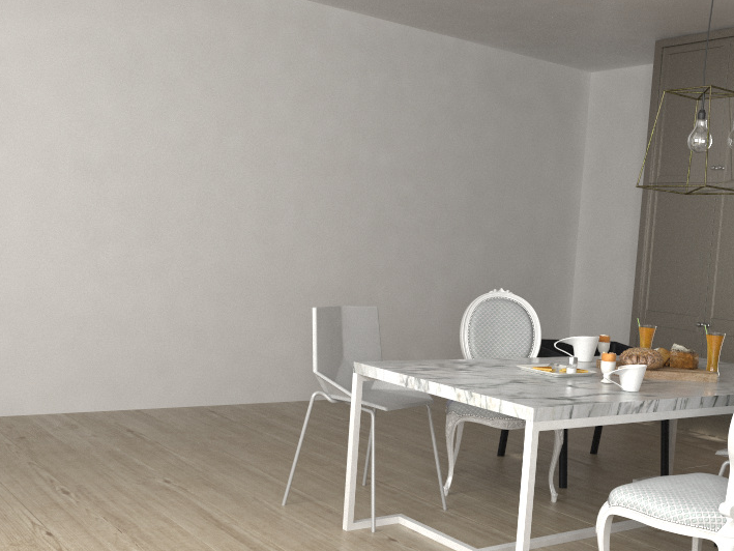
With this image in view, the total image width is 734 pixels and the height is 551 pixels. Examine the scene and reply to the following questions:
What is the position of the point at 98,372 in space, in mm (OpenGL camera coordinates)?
(-1409, -512, -4905)

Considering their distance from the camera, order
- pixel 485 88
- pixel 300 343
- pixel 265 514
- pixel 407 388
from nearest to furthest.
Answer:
pixel 265 514 < pixel 407 388 < pixel 300 343 < pixel 485 88

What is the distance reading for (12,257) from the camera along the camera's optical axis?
4632mm

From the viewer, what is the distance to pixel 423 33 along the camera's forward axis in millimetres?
5942

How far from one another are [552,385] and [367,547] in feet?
2.63

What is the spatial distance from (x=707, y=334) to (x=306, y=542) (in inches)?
64.3

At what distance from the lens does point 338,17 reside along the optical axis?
5577 mm

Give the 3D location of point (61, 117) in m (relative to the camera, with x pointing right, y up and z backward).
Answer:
(-1.52, 0.79, -4.72)

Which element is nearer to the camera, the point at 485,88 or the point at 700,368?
the point at 700,368

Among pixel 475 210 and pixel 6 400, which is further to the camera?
pixel 475 210

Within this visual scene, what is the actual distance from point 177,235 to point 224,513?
86.4 inches

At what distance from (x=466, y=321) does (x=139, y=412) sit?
6.50 ft

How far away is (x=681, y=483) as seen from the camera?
97.5 inches

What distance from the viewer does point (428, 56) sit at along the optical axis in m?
5.97

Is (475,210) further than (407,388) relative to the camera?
Yes

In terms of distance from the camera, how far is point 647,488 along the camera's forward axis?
7.92ft

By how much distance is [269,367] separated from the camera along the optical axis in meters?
5.47

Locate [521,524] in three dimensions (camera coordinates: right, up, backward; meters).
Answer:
(0.41, -0.67, -2.42)

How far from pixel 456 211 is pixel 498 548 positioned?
11.5 ft

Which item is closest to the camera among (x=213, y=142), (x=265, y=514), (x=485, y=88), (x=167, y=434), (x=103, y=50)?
(x=265, y=514)

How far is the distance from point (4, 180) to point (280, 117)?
5.13 ft

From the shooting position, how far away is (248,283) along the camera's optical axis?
5.36 m

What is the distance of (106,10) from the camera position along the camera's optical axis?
4.81 meters
